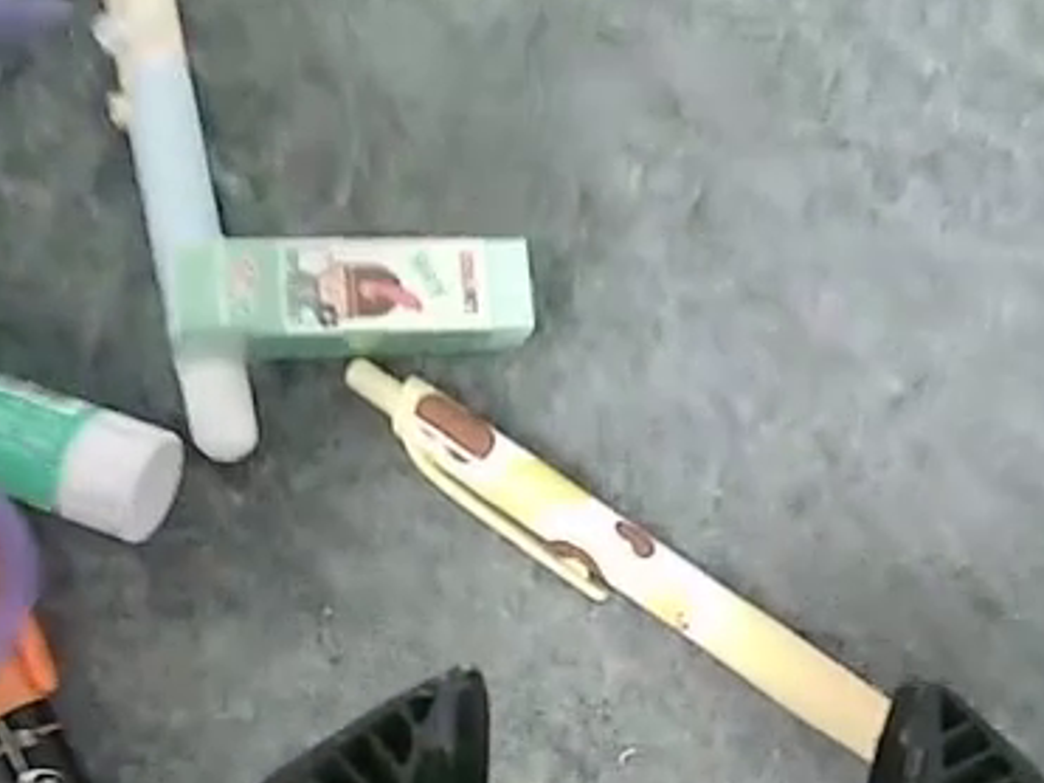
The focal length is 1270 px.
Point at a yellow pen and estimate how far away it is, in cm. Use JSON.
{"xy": [612, 570], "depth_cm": 22.1}
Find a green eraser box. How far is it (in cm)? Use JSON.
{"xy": [353, 297], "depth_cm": 21.5}
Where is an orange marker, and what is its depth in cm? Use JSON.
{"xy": [21, 705], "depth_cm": 21.2}
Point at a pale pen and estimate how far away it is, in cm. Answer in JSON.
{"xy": [164, 108], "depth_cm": 23.2}
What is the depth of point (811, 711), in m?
0.219
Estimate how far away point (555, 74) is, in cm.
24.4
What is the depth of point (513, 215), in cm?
23.9
